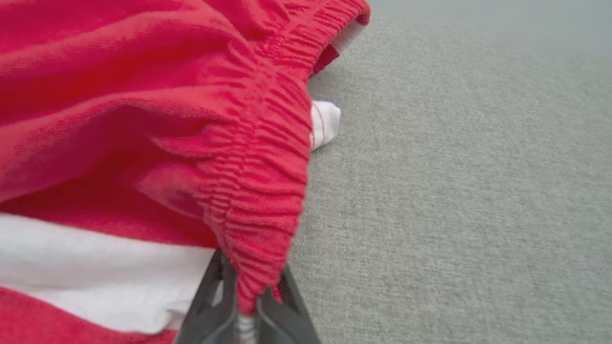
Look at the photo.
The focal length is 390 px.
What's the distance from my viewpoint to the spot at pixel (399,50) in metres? 0.261 meters.
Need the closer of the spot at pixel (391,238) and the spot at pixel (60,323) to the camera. The spot at pixel (60,323).
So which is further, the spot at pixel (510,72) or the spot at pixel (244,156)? The spot at pixel (510,72).
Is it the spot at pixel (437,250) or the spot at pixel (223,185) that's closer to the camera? The spot at pixel (223,185).
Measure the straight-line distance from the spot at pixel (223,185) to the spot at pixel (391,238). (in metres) 0.076 meters.
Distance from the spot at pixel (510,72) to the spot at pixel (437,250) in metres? 0.177 meters.
